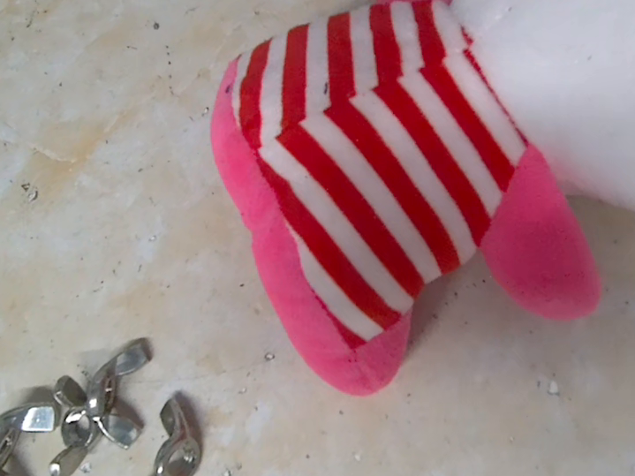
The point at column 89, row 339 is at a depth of 25 cm.
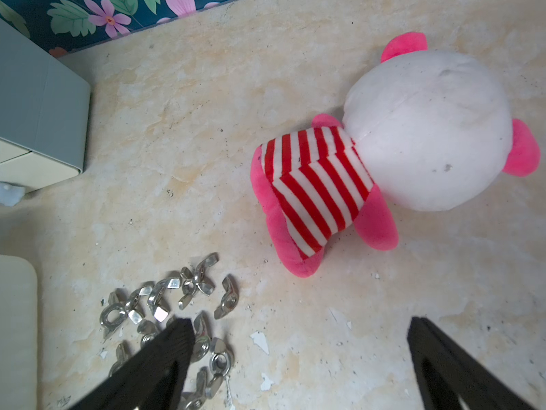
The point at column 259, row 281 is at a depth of 21 cm.
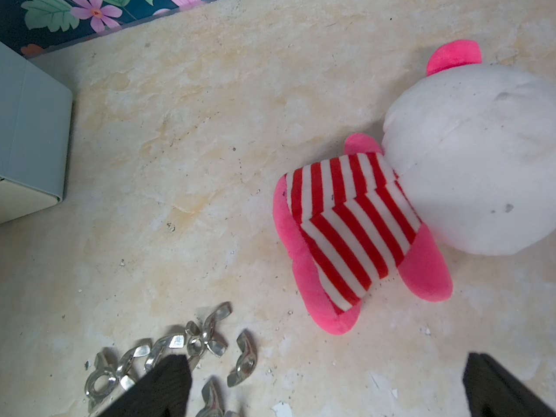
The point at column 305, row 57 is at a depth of 29 cm.
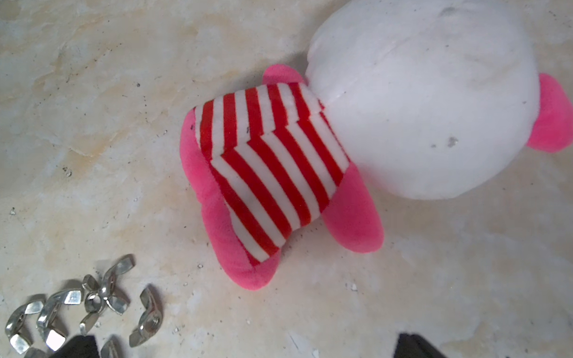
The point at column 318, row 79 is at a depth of 17 cm.
